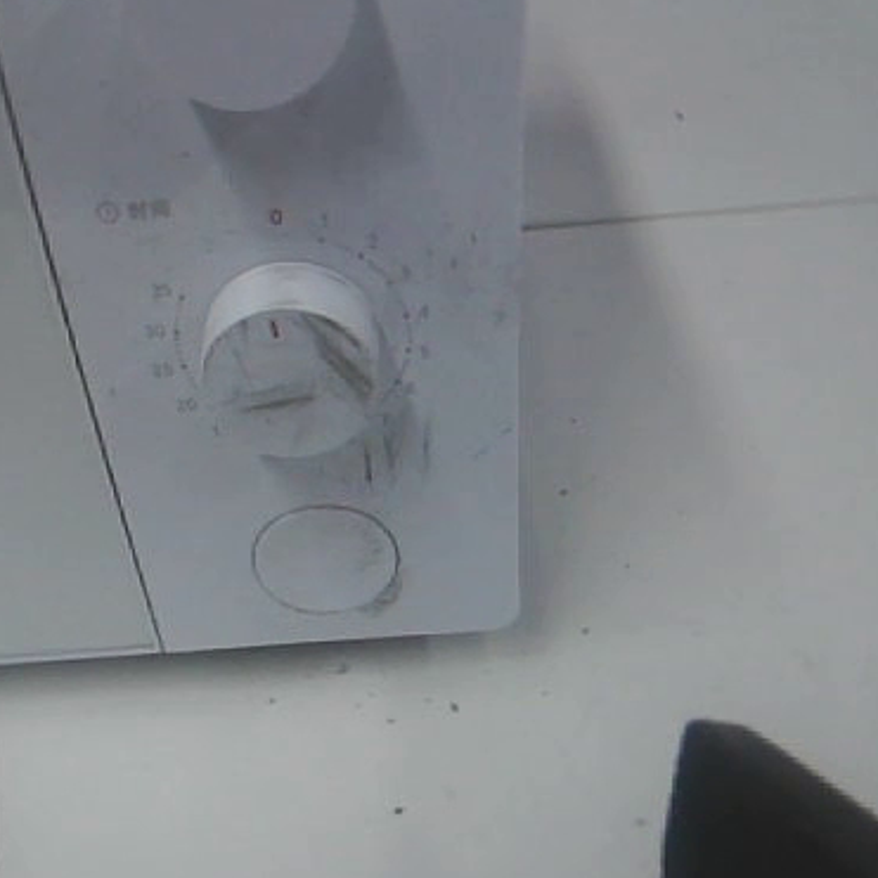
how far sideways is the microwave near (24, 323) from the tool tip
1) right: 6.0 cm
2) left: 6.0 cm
2
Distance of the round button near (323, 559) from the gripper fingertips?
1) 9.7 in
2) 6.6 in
2
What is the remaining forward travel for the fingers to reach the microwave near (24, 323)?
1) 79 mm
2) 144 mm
2
